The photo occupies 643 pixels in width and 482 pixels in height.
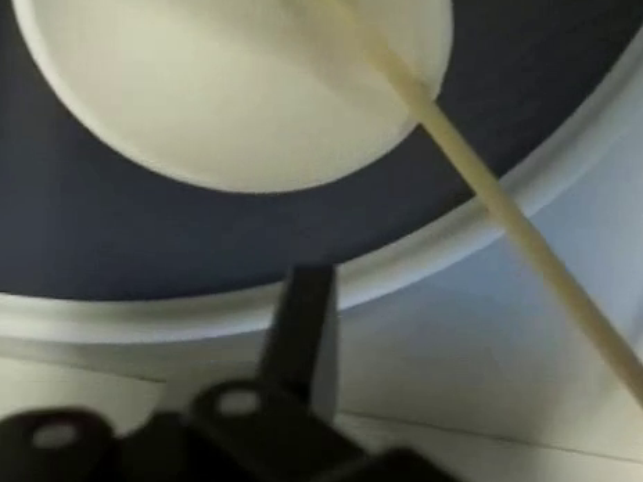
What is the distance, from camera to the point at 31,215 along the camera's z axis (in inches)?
16.12

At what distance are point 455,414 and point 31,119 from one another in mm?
250

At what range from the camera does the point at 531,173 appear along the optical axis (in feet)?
1.204

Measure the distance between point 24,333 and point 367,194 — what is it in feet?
0.520

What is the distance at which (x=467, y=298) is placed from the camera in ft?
1.465

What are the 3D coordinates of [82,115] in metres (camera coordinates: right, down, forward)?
(-0.050, -0.027, 0.218)

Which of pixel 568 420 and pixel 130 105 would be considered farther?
pixel 568 420

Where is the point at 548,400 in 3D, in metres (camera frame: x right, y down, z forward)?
(0.111, 0.078, 0.492)

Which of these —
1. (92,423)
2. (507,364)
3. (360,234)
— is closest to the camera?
(92,423)

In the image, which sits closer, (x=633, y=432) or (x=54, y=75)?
(x=54, y=75)

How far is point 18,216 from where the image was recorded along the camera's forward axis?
0.411 m

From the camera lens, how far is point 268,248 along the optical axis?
41.7 centimetres

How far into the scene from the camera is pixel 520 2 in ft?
1.069

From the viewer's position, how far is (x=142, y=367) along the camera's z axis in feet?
1.607

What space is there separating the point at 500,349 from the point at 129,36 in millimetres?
295

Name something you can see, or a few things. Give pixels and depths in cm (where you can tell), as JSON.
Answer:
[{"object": "cup", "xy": [121, 14], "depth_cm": 21.5}, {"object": "tilted stick", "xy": [491, 191]}]

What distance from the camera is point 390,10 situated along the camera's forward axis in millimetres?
213

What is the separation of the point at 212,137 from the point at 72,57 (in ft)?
0.112
